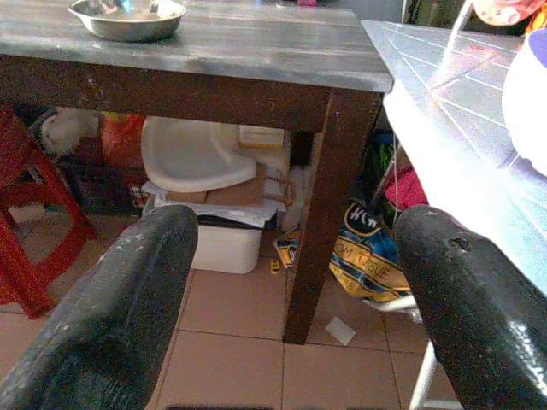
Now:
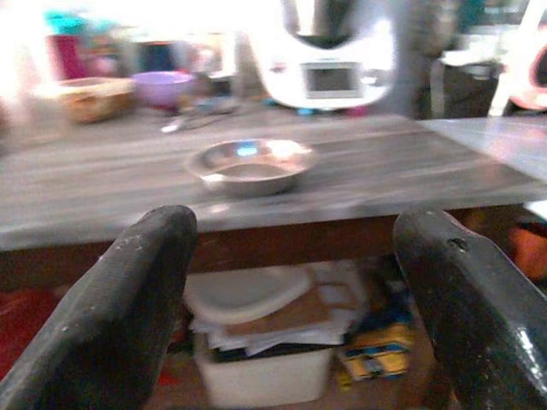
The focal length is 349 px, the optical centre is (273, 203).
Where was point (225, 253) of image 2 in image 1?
[94, 89]
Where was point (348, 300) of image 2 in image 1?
[285, 196]
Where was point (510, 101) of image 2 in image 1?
[472, 8]
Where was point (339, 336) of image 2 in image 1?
[266, 222]
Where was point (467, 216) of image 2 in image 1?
[316, 97]
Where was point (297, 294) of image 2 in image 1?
[240, 179]
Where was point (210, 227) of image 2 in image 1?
[68, 57]
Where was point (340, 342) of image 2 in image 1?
[266, 226]
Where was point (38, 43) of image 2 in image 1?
out of view
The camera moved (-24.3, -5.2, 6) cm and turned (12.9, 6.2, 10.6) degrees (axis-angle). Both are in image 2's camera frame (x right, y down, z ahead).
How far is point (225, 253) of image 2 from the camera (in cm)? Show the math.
Match in image 1: (94, 89)
Lens distortion: small
Without the rotation = (94, 89) rotated by (-12.9, -6.2, -10.6) degrees = (40, 205)
Disparity in x = 40 - 225 = -185 px
Pixels from centre = 40 - 273 = -233 px
Depth = (focal length × move right - pixels from centre × move ahead) / disparity = (349 × (-24.3) - (-233) × 6) / (-185) = (-8480.7 - (-1398)) / (-185) = -7082.7 / (-185) = 38.3 cm
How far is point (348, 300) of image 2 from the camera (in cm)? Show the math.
Match in image 1: (285, 196)
Lens distortion: small
Without the rotation = (285, 196) rotated by (-12.9, -6.2, -10.6) degrees = (253, 277)
Disparity in x = 253 - 348 = -95 px
Pixels from centre = 253 - 273 = -20 px
Depth = (focal length × move right - pixels from centre × move ahead) / disparity = (349 × (-24.3) - (-20) × 6) / (-95) = (-8480.7 - (-120)) / (-95) = -8360.7 / (-95) = 88.0 cm
